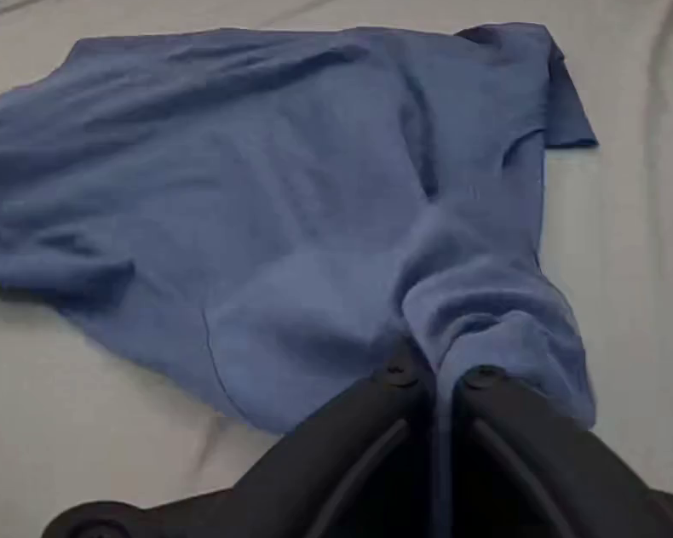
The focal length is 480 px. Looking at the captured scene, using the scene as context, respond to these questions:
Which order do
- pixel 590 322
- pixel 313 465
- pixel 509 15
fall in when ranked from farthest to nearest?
pixel 509 15
pixel 590 322
pixel 313 465

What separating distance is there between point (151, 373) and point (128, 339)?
0.027m

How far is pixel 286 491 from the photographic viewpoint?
71 mm

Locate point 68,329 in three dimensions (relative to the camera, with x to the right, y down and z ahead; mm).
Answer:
(-172, 47, 289)

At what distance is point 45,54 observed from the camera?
25.32 inches

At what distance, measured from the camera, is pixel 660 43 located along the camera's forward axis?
427 mm

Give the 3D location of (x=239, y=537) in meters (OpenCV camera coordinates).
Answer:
(-0.015, 0.037, 0.062)

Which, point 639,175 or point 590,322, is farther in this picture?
point 639,175

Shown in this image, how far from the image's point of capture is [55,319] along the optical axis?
0.965 feet

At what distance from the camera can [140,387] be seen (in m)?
0.259

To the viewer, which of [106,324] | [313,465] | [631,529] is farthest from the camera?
[106,324]

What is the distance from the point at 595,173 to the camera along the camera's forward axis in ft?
1.037

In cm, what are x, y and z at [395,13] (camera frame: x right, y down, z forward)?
(6.8, -32.6, 55.6)

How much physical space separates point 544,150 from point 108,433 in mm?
345

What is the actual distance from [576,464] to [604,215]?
27.3 centimetres

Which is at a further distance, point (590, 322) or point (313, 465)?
point (590, 322)

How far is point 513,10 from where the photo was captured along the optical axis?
20.66 inches

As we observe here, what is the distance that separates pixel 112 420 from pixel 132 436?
0.017 meters

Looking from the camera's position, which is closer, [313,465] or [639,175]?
[313,465]

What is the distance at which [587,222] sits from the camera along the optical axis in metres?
0.289

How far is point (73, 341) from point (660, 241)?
1.237 feet

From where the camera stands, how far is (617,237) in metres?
0.276

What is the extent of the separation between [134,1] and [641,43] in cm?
82.7
